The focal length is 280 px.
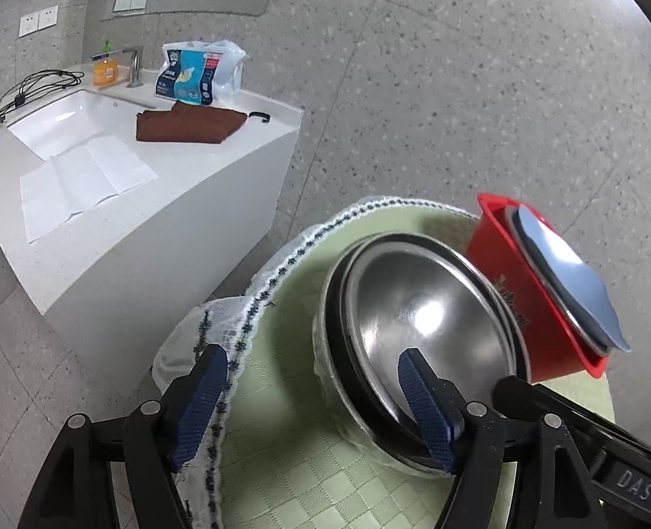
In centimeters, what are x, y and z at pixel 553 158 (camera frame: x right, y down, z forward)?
(40.8, -19.4, 38.0)

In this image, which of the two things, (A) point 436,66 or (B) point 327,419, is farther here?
(A) point 436,66

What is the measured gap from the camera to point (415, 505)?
153 millimetres

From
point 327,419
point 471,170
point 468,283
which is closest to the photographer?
point 327,419

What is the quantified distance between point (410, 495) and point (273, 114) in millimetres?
658

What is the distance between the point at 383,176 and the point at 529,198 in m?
0.301

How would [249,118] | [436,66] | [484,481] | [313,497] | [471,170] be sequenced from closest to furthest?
[484,481] → [313,497] → [436,66] → [471,170] → [249,118]

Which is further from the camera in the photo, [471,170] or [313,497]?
[471,170]

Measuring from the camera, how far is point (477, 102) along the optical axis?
39.5cm

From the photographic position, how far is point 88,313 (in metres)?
0.289

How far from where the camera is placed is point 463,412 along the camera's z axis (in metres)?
0.074

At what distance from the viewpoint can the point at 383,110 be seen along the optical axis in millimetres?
480

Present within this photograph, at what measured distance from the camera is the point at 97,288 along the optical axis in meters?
0.291

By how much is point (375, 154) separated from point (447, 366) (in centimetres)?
45.6

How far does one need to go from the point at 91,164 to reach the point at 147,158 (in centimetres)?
12.1

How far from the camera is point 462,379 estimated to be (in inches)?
7.47

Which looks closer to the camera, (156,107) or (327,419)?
(327,419)

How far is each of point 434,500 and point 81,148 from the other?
75.0 centimetres

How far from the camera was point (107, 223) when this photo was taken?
313 mm

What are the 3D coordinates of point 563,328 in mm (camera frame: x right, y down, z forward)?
(223, 56, 202)

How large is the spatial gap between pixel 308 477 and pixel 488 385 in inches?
5.70

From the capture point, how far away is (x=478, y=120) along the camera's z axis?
41.4 centimetres

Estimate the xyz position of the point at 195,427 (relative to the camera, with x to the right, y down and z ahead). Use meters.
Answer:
(-0.039, 0.050, 0.073)
